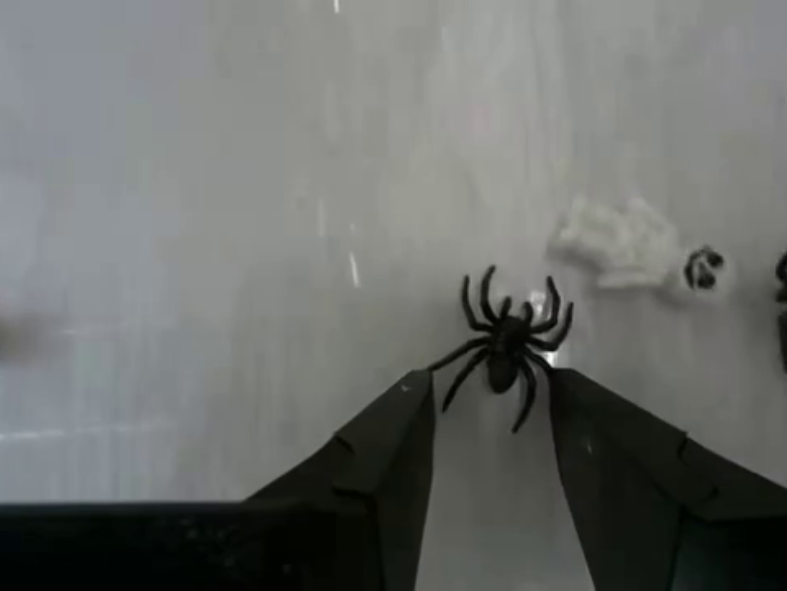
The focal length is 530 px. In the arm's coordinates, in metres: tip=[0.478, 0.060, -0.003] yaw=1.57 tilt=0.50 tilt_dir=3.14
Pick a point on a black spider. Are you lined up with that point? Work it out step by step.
Black spider: at (504, 343)
Spot straight below the gripper: (494, 393)
Gap right in the image ≈ 0.002 m
Gap up in the image ≈ 0.010 m
Image right, in the arm's axes = (cos(yaw), sin(yaw)) = (cos(1.57), sin(1.57)) = (0.001, 1.000)
Image up, in the arm's axes = (-sin(yaw), cos(yaw)) = (-1.000, 0.001)
Move = gap right × image right + gap up × image up = 0.002 × (0.001, 1.000) + 0.010 × (-1.000, 0.001) = (-0.010, 0.002) m
Target = tip + move = (0.478, 0.060) + (-0.010, 0.002) = (0.468, 0.062) m
Length of the move = √((-0.010)² + 0.002²) = 0.010 m
Lined up (within 0.02 m)? 0.010 < 0.02, so yes
